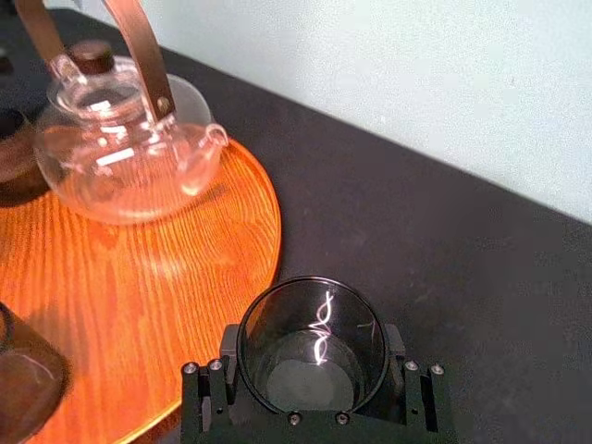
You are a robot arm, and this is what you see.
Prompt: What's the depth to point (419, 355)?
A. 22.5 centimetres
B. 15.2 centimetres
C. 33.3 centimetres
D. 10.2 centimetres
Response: A.

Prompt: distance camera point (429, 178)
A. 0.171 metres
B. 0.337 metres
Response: B.

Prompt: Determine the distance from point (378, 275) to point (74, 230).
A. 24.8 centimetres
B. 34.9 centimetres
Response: A.

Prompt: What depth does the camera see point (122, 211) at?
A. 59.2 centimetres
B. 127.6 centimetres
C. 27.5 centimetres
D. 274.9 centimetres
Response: C.

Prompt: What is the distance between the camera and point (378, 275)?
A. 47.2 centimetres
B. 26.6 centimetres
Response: B.

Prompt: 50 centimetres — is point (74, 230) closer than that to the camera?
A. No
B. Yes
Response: B.

